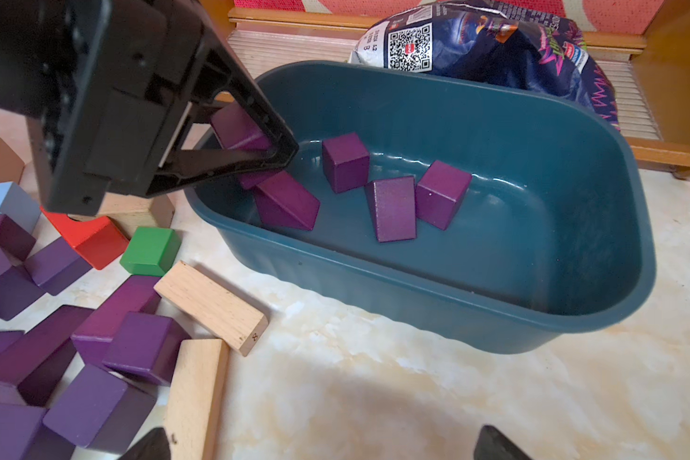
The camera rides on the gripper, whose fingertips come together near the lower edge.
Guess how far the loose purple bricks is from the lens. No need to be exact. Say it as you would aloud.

Twenty centimetres.

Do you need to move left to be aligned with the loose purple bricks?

Yes.

